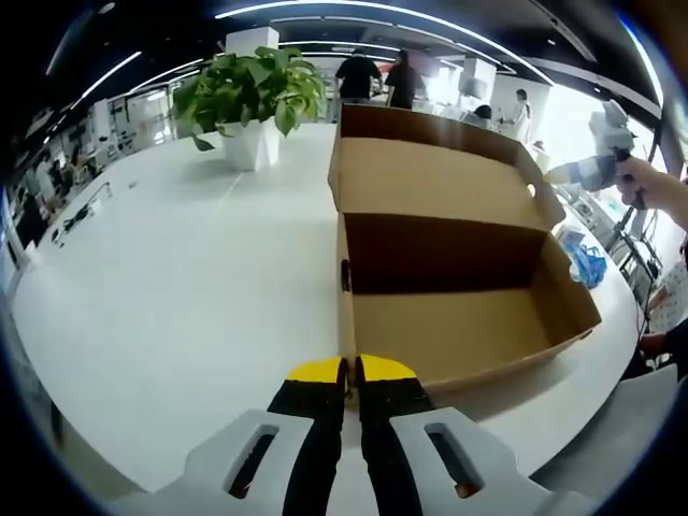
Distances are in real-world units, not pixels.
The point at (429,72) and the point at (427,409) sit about 3766 mm from each other.
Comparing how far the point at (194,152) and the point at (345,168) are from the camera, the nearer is the point at (345,168).
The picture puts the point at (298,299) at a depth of 240 mm.
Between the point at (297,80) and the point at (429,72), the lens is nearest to the point at (297,80).
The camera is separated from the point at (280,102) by 326 mm.
